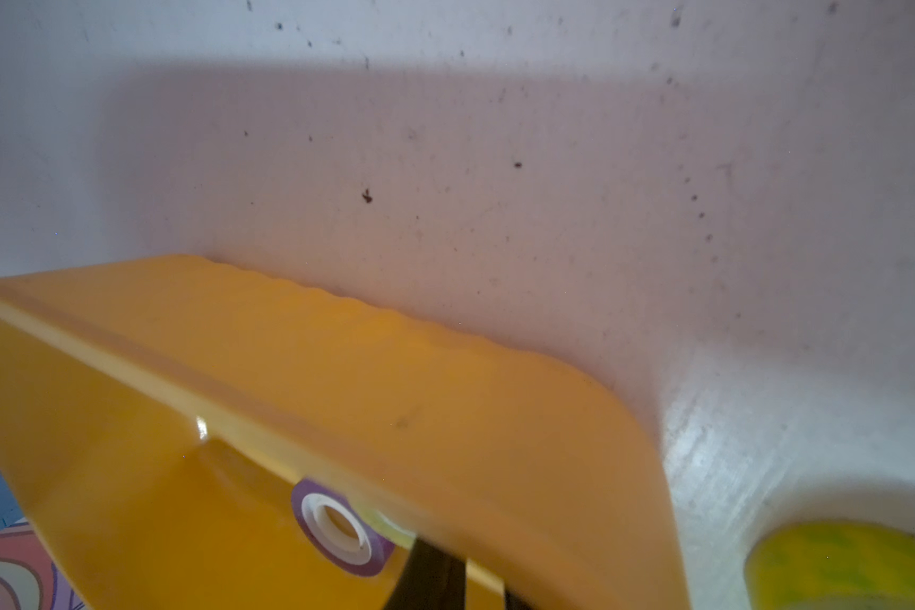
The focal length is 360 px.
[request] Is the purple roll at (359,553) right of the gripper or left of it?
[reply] Confirmed: left.
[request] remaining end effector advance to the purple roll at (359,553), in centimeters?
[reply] 3.5 cm more.
